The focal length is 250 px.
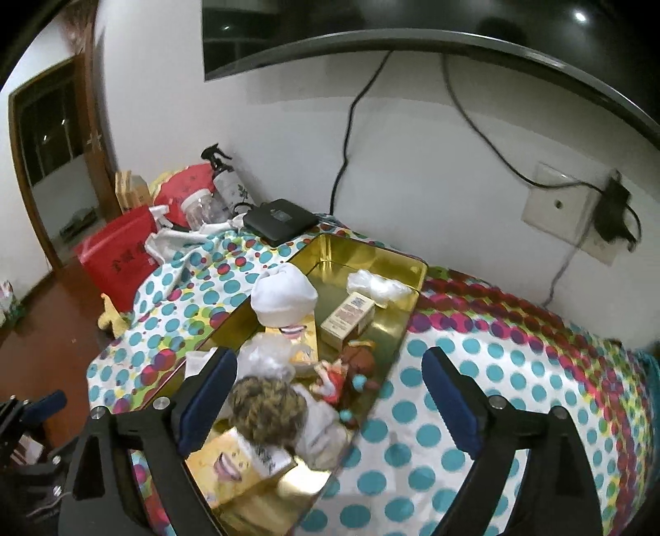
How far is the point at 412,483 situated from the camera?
0.517 ft

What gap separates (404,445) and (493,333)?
0.186 m

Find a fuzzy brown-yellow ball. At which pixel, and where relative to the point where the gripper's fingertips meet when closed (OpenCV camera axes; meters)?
(268, 412), offset (-0.039, 0.045, 0.009)

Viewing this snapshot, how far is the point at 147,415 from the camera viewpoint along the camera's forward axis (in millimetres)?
57

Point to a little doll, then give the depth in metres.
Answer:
(354, 366), 0.205 metres

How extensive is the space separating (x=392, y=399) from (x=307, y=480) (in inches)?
4.45

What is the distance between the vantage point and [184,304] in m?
0.321

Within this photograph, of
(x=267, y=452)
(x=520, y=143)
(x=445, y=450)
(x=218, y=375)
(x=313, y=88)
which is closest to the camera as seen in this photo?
(x=218, y=375)

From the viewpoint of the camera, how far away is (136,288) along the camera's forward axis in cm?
38.3

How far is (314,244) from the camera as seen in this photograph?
344 millimetres

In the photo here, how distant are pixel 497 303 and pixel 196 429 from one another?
38.0cm

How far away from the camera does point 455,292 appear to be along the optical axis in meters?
0.334

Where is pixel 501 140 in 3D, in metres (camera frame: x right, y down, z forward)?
(0.214, -0.174, 0.227)

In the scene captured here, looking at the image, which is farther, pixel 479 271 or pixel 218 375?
pixel 479 271

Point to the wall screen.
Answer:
(371, 24)

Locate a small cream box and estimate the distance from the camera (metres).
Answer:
(349, 315), 0.264 metres

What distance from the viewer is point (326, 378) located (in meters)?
0.194

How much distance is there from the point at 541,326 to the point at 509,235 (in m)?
0.143

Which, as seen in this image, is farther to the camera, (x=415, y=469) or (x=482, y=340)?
(x=482, y=340)

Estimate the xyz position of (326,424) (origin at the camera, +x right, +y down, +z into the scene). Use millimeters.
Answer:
(-2, 109, 171)

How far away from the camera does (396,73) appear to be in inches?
9.78

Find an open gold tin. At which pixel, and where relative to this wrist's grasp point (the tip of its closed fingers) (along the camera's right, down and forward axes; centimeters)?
[342,256], offset (1.7, -7.1, 23.0)
